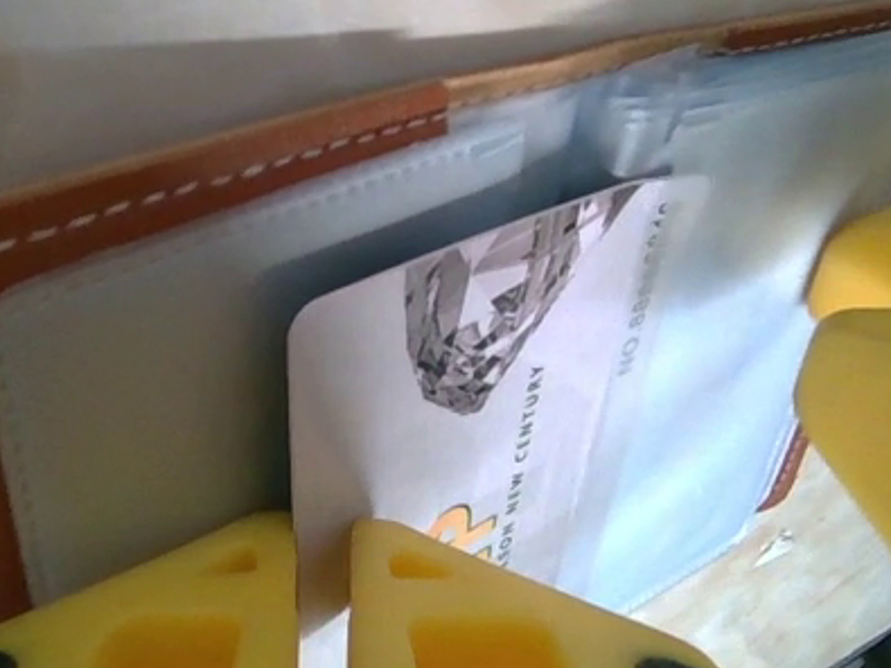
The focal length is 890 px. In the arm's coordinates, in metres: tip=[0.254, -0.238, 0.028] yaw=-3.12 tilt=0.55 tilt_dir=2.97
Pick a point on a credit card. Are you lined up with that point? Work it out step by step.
Credit card: pixel (515, 368)
Going straight down, the gripper lands at: (259, 471)
Offset right in the picture ~ 0.024 m
Offset up in the picture ~ 0.015 m
Picture right, in the arm's axes = (cos(yaw), sin(yaw)) = (cos(-3.12), sin(-3.12)) = (-1.000, -0.022)
Picture up, in the arm's axes = (-sin(yaw), cos(yaw)) = (0.022, -1.000)
Move = offset right * picture right + offset up * picture up = 0.024 * (-1.000, -0.022) + 0.015 * (0.022, -1.000) = (-0.024, -0.016) m
New position = tip + move = (0.254, -0.238) + (-0.024, -0.016) = (0.230, -0.254) m
Length of the move = sqrt((-0.024)**2 + (-0.016)**2) = 0.029 m
Lined up (within 0.02 m)? 0.029 >= 0.02, so no
